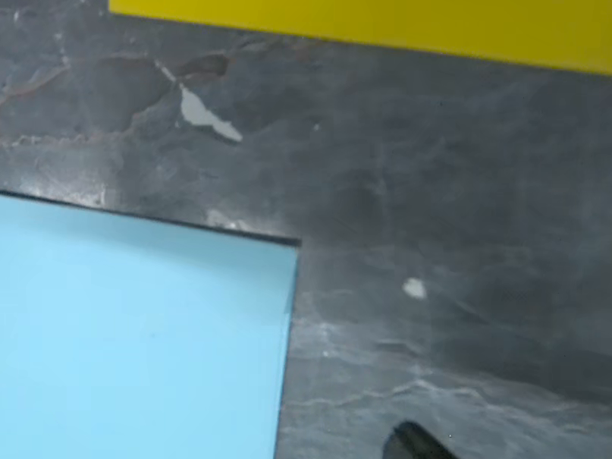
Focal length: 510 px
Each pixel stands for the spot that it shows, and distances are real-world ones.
point column 181, row 149 to point column 13, row 90 straight line: 4 cm
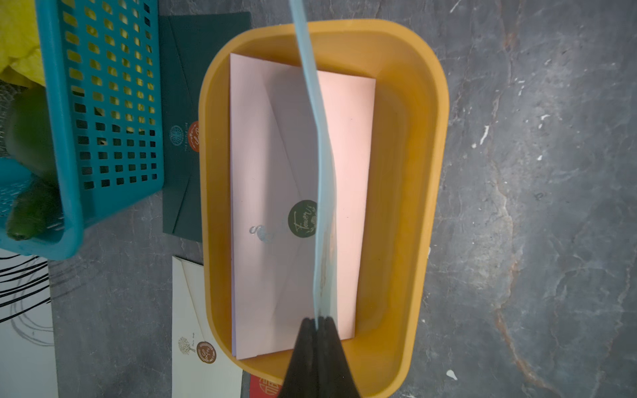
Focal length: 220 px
point column 335, row 348 to point column 453, row 155 straight line: 17 cm
